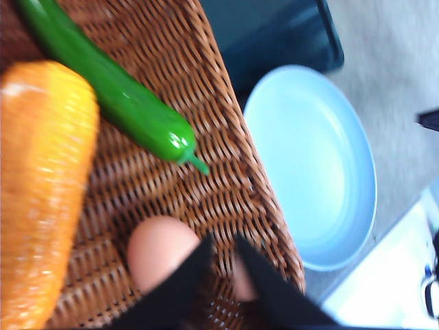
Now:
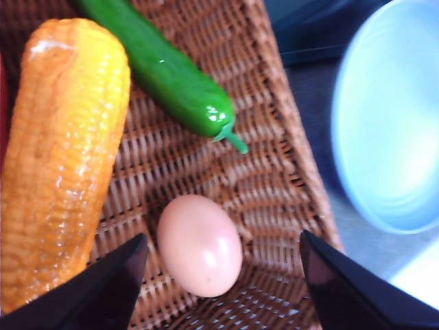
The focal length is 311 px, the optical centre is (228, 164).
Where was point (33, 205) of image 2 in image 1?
[11, 236]
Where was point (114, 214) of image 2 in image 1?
[84, 241]
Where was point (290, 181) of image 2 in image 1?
[249, 196]
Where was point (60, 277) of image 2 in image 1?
[38, 302]
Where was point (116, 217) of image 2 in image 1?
[87, 243]
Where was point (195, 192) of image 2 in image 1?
[162, 214]
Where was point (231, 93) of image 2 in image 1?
[191, 120]
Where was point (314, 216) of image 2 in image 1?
[271, 226]
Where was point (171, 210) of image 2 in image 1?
[139, 233]
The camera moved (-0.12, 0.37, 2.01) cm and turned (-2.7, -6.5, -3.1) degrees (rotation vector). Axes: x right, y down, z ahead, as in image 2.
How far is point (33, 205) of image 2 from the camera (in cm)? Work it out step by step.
Same point in image 1: (11, 236)
Lens distortion: small
Corrected for the turn = (11, 236) rotated by (2.7, 6.5, 3.1) degrees = (59, 206)
Disparity in x = 59 - 33 = 26 px
Pixels from centre = 59 - 228 = -169 px
Depth = (focal length * move right - pixels from centre * move ahead) / disparity = (311 * (-0.12) - (-169) * 2.01) / 26 = (-37.32 - (-339.69)) / 26 = 302.37 / 26 = 11.6 cm
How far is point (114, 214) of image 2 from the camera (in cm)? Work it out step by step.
Same point in image 1: (84, 241)
Lens distortion: small
Corrected for the turn = (84, 241) rotated by (2.7, 6.5, 3.1) degrees = (123, 216)
Disparity in x = 123 - 114 = 9 px, too small to triangulate
Depth: about 18.2 cm
